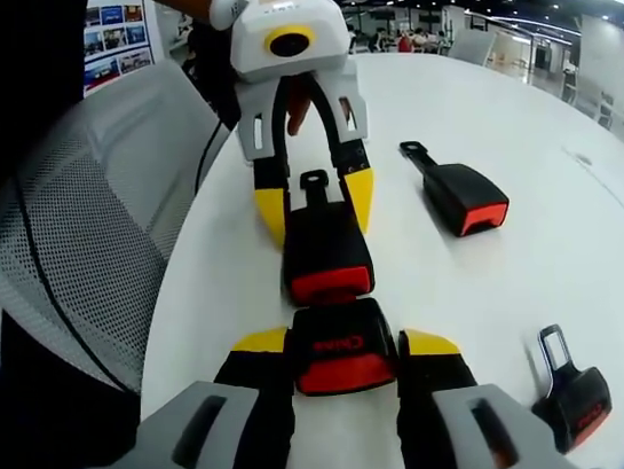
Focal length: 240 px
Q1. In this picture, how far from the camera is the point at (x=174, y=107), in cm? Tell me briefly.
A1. Roughly 31.8 centimetres from the viewpoint.

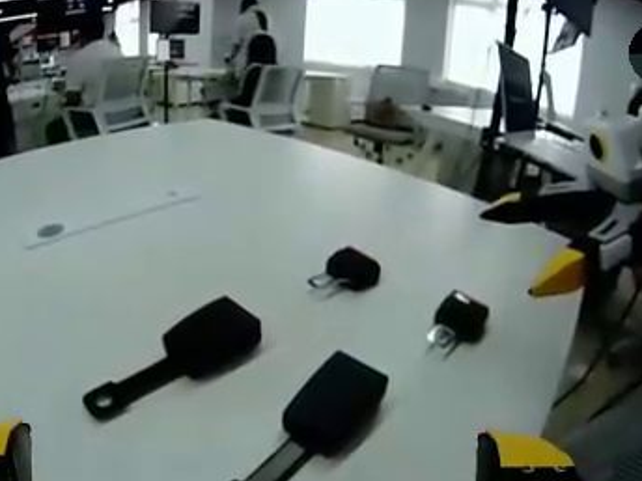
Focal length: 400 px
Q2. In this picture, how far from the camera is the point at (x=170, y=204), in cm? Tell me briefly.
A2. Roughly 59.9 centimetres from the viewpoint.

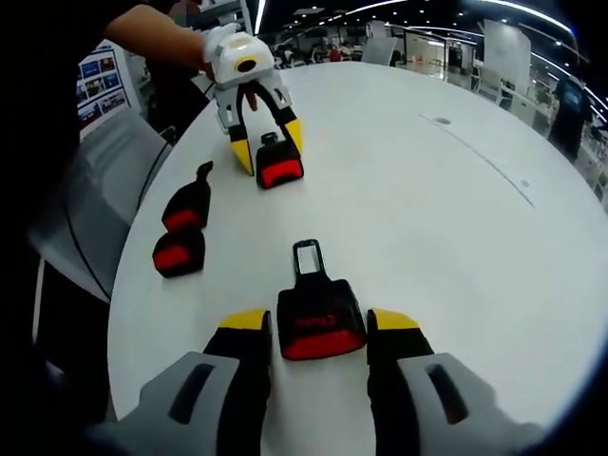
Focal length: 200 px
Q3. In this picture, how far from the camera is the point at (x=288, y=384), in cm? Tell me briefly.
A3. Roughly 10.0 centimetres from the viewpoint.

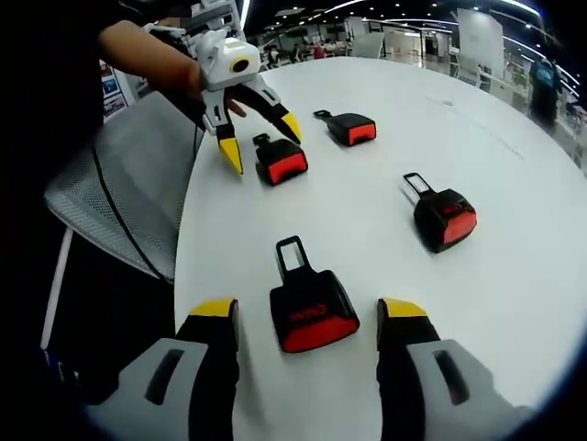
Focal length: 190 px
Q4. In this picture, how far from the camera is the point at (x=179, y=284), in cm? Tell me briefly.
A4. Roughly 16.4 centimetres from the viewpoint.

